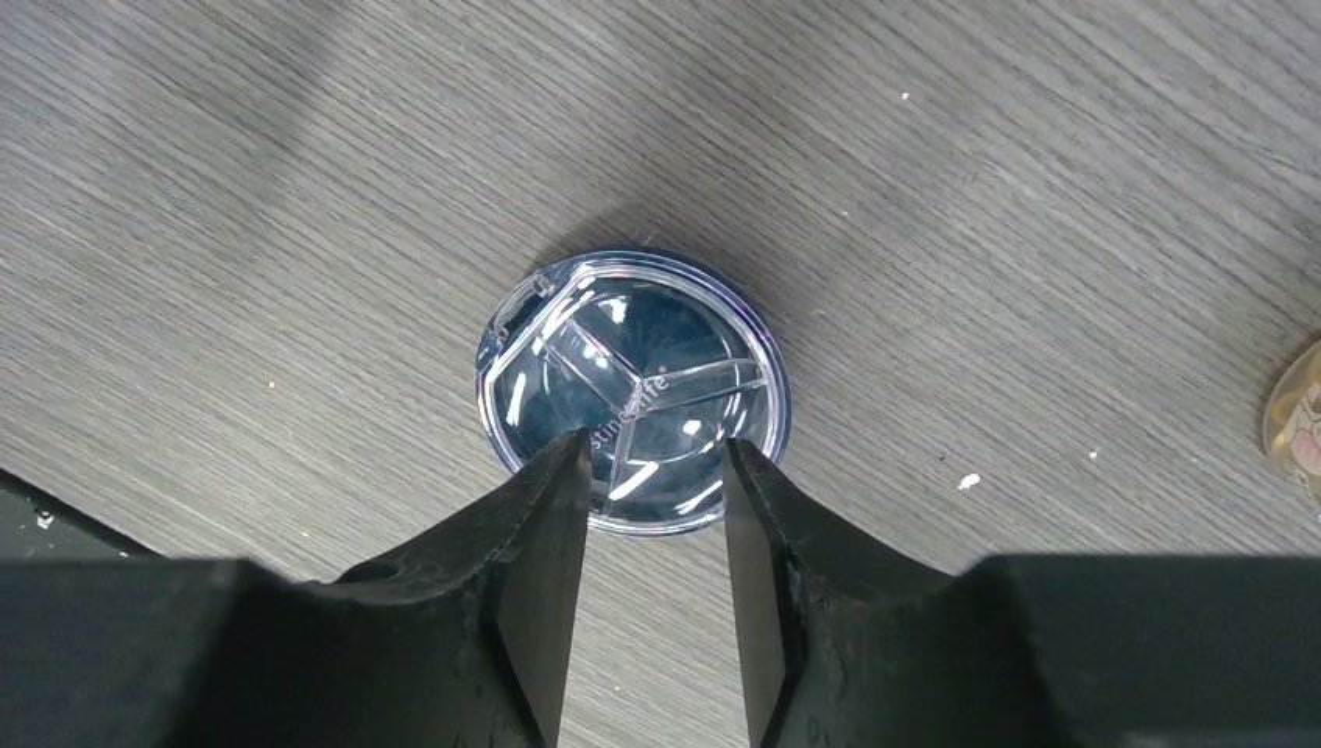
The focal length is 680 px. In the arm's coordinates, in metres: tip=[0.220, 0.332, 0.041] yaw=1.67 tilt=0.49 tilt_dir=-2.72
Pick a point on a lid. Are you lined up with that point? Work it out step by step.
Lid: pixel (630, 351)
Spot straight below the gripper: (658, 430)
Offset right in the picture ≈ -0.007 m
Offset up in the picture ≈ 0.019 m
Picture right, in the arm's axes = (cos(yaw), sin(yaw)) = (cos(1.67), sin(1.67)) = (-0.099, 0.995)
Picture up, in the arm's axes = (-sin(yaw), cos(yaw)) = (-0.995, -0.099)
Move = offset right × picture right + offset up × picture up = -0.007 × (-0.099, 0.995) + 0.019 × (-0.995, -0.099) = (-0.018, -0.009) m
New position = tip + move = (0.220, 0.332) + (-0.018, -0.009) = (0.202, 0.323) m
Distance to move = √((-0.018)² + (-0.009)²) = 0.02012 m
Lined up (within 0.02 m)? 0.02012 ≥ 0.02, so no
